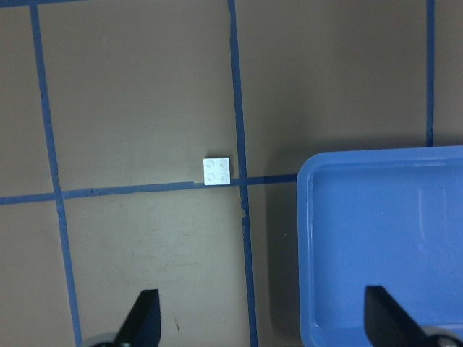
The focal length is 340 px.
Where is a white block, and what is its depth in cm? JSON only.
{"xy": [215, 166], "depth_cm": 41.3}
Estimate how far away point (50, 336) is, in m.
0.461
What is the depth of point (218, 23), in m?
0.407
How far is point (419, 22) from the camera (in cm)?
40.7
